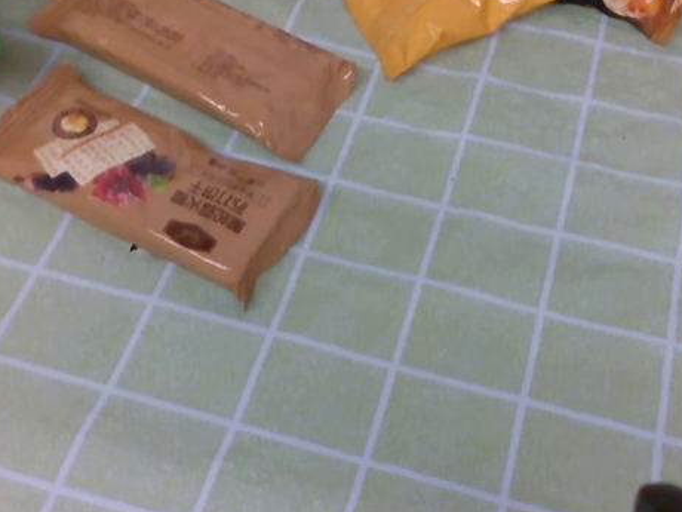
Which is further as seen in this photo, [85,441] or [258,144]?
[258,144]

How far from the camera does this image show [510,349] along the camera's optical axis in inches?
13.29

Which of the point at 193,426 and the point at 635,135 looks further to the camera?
the point at 635,135

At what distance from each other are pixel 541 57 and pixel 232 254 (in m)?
0.187

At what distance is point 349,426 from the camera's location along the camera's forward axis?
0.317 metres

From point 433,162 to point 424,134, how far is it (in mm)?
17

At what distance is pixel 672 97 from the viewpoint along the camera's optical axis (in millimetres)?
417

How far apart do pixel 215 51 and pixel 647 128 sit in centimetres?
19.4

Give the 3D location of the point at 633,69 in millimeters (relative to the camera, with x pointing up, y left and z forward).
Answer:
(87, -136, 427)

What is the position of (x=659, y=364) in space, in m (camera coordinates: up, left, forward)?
(-0.041, -0.119, 0.336)

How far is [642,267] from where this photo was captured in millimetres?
361

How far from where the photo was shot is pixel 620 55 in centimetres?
43.2

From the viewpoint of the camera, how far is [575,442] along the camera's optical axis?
316mm

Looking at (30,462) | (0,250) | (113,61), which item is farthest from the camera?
(113,61)

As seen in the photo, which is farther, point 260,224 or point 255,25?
point 255,25

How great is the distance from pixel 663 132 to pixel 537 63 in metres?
0.066

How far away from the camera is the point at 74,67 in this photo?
41.5 cm

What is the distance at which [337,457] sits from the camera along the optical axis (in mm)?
310

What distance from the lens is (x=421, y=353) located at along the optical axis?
33.5cm

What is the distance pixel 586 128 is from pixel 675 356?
0.382 feet

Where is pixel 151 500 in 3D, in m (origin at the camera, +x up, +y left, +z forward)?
(-0.082, 0.064, 0.299)

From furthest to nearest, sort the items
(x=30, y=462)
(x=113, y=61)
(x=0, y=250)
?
1. (x=113, y=61)
2. (x=0, y=250)
3. (x=30, y=462)

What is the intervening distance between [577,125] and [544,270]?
0.082m
